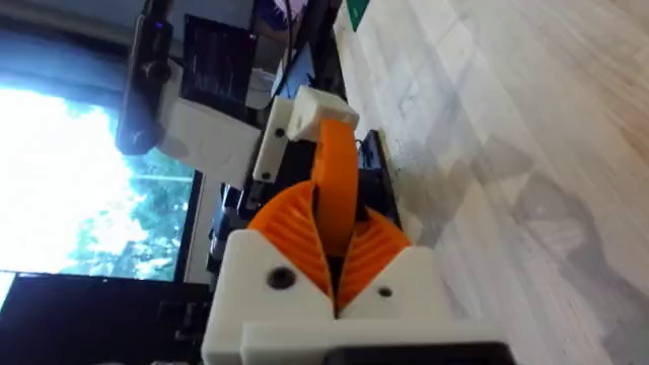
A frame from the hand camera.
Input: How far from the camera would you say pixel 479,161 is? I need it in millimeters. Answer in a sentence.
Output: Pixel 479,161 is at a depth of 337 mm.
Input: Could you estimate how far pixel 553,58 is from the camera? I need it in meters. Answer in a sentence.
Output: Along the camera's viewing axis, pixel 553,58 is 0.279 m out.
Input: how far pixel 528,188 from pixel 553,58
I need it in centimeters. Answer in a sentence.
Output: The actual distance between pixel 528,188 and pixel 553,58 is close to 10.0 cm.
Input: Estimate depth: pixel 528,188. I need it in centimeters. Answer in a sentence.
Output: Pixel 528,188 is at a depth of 27.9 cm.
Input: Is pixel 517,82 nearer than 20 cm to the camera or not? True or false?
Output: false
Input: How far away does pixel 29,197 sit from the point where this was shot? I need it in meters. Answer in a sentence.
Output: Pixel 29,197 sits 2.443 m from the camera.
